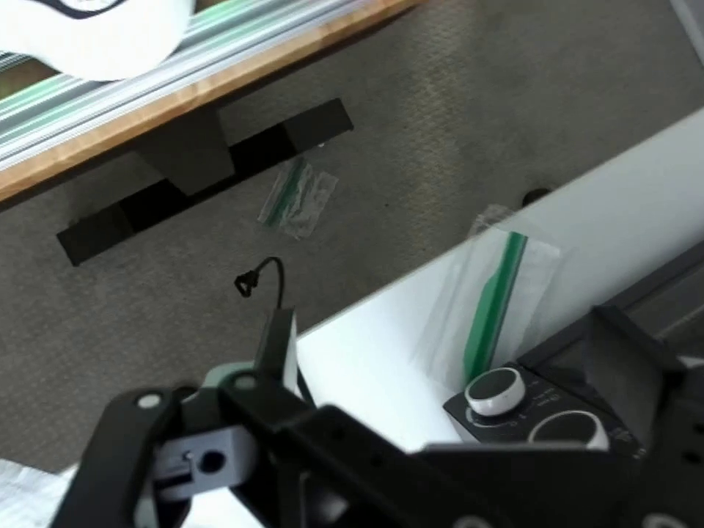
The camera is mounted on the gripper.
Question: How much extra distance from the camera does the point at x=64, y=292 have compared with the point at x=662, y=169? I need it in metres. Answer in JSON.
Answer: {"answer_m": 0.643}

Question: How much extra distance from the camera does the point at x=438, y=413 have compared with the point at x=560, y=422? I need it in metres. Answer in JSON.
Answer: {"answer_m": 0.133}

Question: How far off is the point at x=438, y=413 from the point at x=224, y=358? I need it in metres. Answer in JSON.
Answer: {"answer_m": 0.832}

